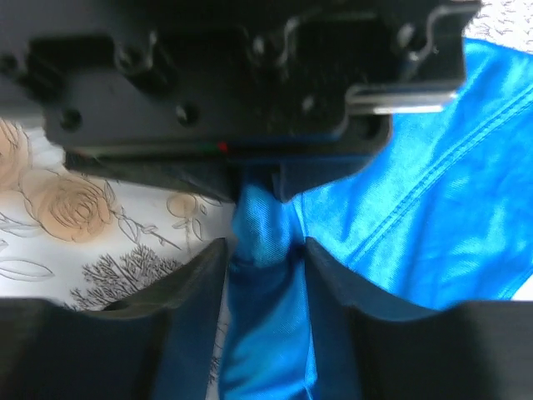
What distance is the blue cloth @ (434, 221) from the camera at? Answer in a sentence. The blue cloth has a depth from the camera of 7.8 in.
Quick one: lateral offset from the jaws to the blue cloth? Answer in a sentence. Taken left-right from the claw, the blue cloth is located 4.0 in to the right.
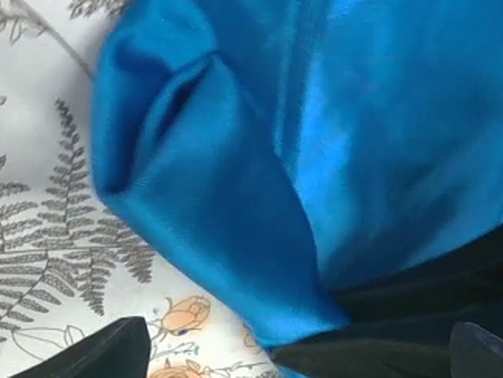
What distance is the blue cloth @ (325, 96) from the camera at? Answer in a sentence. The blue cloth has a depth from the camera of 7.9 in.
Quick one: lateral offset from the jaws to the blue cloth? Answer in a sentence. Taken left-right from the claw, the blue cloth is located 0.3 in to the right.
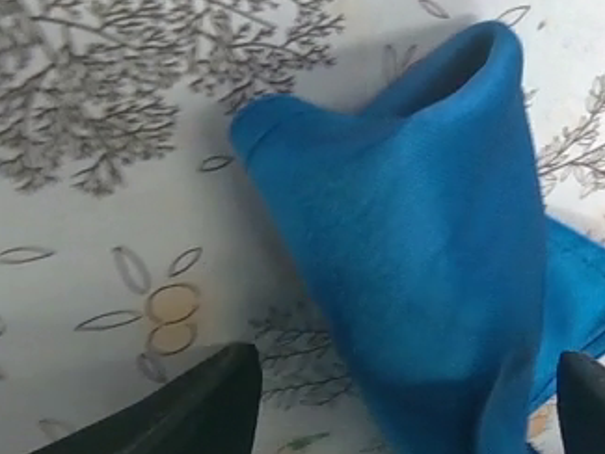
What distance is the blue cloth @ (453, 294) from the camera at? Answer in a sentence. The blue cloth has a depth from the camera of 5.1 in.
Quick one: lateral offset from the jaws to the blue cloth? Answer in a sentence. Taken left-right from the claw, the blue cloth is located 0.3 in to the right.
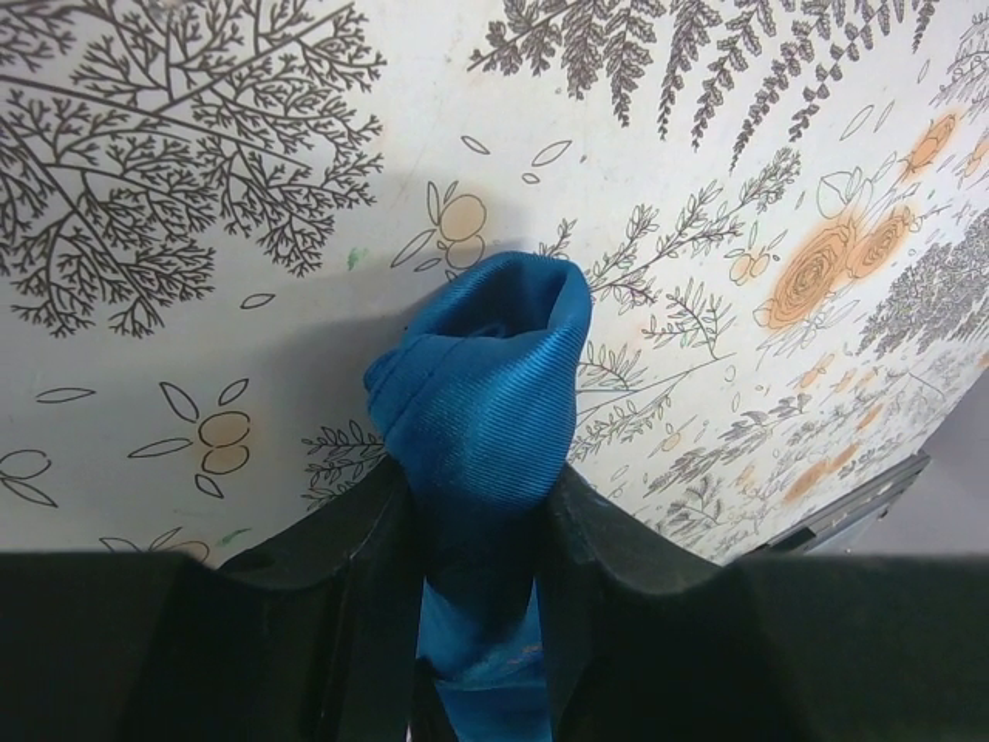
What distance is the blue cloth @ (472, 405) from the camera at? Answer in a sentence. The blue cloth has a depth from the camera of 4.1 in.
